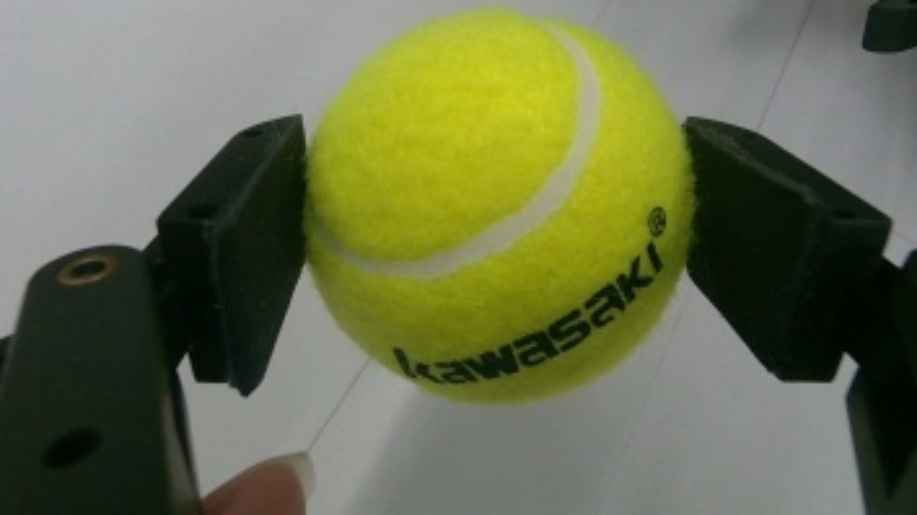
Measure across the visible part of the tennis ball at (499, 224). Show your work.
True span: about 5.3 cm
Endpoints: (499, 11), (499, 402)
Apparent span = 402 - 11 = 391 px
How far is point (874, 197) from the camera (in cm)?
25.4
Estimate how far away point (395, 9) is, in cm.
27.7
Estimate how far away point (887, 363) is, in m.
0.07
